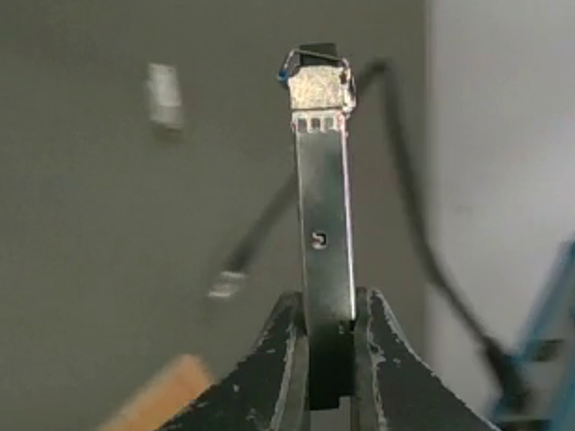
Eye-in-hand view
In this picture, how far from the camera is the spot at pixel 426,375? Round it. 4 inches from the camera.
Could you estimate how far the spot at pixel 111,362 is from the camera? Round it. Depth: 20 inches.
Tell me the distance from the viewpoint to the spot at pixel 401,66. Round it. Close to 31 inches.
